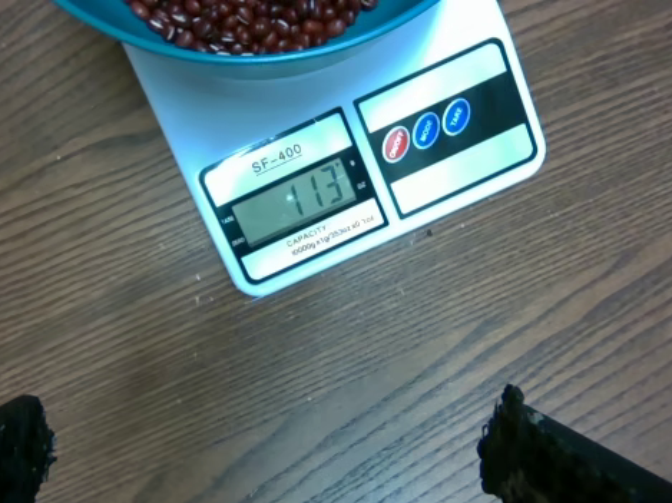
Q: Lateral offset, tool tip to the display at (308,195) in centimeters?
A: The lateral move that lines the hand up with the display at (308,195) is 1.4 cm to the right.
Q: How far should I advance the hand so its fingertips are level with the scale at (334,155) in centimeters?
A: Measured along the approach axis, the fingertips are short of the scale by 13.1 cm.
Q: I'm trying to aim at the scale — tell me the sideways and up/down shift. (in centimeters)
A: Lining the jaws up with the scale requires a translation of 2.5 cm to the right and 2.3 cm up.
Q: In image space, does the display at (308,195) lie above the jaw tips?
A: Yep.
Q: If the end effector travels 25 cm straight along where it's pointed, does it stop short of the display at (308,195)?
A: nope
